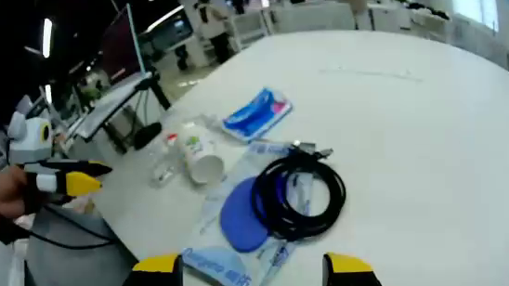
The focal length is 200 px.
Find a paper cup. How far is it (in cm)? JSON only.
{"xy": [196, 143], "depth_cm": 28.6}
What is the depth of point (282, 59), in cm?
58.6
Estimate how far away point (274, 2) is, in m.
2.68
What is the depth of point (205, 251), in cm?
21.0
